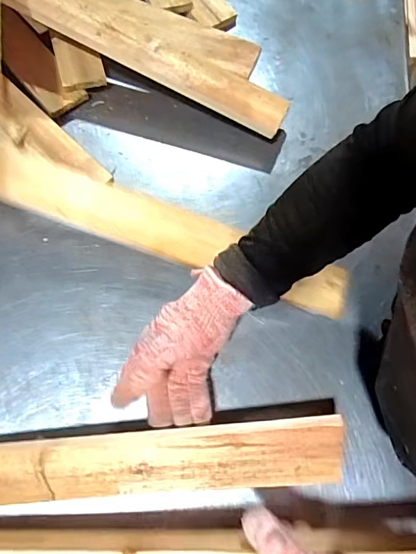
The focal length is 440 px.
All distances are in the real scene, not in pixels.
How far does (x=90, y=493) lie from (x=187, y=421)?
0.113 meters

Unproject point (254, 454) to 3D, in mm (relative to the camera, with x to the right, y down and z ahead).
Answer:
(41, 162, 421)

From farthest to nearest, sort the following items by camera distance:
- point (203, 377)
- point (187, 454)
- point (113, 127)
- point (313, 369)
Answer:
1. point (113, 127)
2. point (313, 369)
3. point (203, 377)
4. point (187, 454)

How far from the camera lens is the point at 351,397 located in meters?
0.508

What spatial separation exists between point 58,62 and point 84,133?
0.389ft

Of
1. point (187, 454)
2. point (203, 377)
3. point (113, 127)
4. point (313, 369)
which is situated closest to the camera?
point (187, 454)

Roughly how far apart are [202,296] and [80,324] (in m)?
0.179

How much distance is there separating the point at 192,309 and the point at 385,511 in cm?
29.4

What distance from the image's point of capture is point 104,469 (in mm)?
420

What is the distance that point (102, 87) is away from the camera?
59.2 cm

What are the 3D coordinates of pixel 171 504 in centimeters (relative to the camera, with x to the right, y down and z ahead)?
(-4.0, 24.0, 47.8)

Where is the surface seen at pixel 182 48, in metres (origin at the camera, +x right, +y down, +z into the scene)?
(-0.034, -0.296, 0.561)

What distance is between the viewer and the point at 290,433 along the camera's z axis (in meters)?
0.417

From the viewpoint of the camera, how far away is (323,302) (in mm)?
527

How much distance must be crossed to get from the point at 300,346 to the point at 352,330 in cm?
6.1

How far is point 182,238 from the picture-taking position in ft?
1.641

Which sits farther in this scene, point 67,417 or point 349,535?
point 67,417

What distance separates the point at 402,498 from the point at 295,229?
0.308 metres

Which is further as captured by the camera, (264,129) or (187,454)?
(264,129)

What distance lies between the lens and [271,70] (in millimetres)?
634

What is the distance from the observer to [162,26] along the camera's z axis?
573 millimetres

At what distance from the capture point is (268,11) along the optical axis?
0.667 meters

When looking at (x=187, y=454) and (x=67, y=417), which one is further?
(x=67, y=417)
